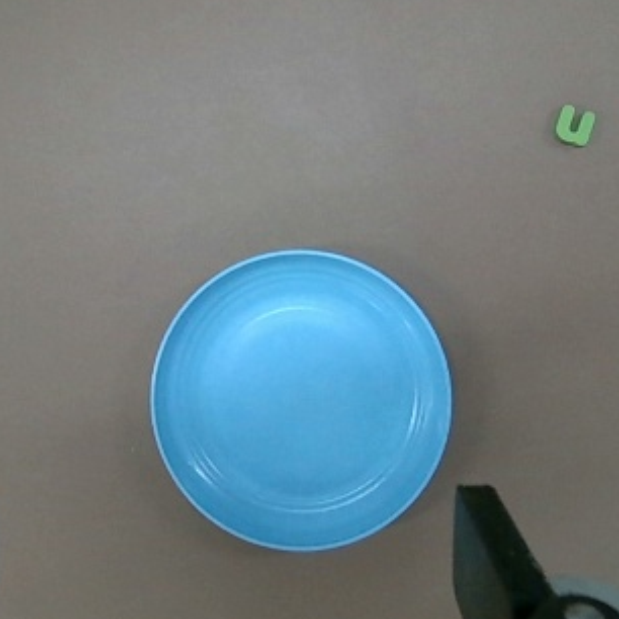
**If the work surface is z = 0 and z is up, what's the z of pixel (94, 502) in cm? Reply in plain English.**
Its height is 0.0 cm.

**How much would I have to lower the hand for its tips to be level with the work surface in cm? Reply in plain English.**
I'd estimate 37.7 cm.

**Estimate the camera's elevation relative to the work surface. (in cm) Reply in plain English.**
It's 54.2 cm up.

